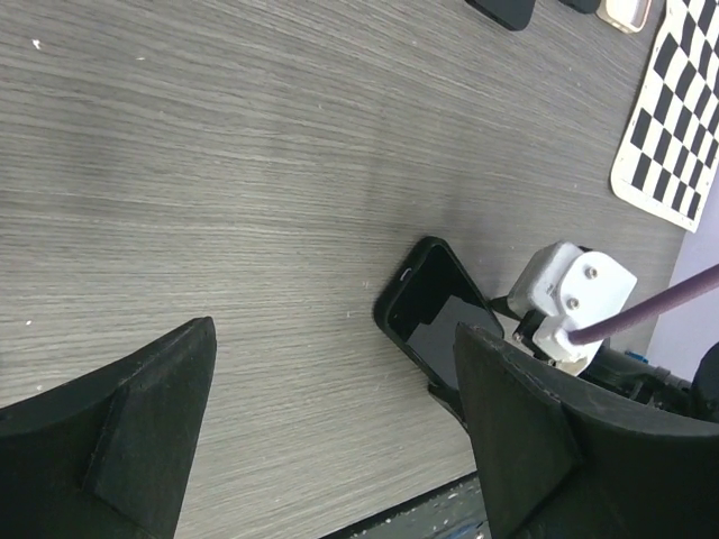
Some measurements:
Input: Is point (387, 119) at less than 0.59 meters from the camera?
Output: Yes.
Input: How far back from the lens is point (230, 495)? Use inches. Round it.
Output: 11 inches.
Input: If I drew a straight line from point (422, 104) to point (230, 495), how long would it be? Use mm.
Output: 267 millimeters.
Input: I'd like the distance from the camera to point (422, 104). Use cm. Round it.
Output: 31 centimeters.
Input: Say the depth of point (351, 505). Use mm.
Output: 368 millimeters.
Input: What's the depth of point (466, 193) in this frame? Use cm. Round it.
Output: 36 centimeters.
